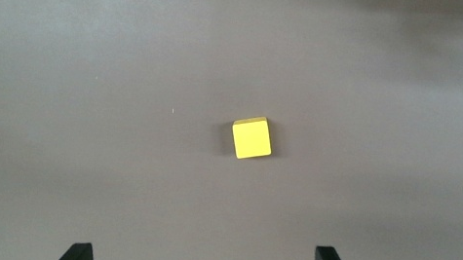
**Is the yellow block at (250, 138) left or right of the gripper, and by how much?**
4.0 cm to the right.

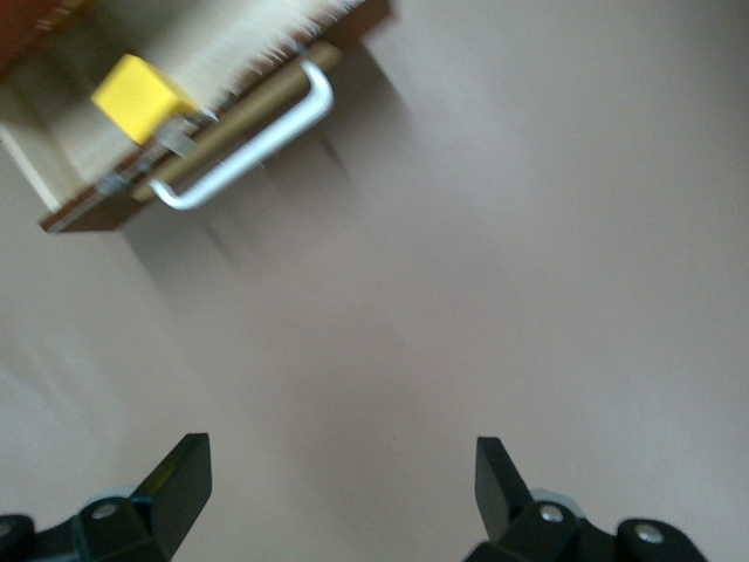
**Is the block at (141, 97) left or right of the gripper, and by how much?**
16.9 cm to the left.

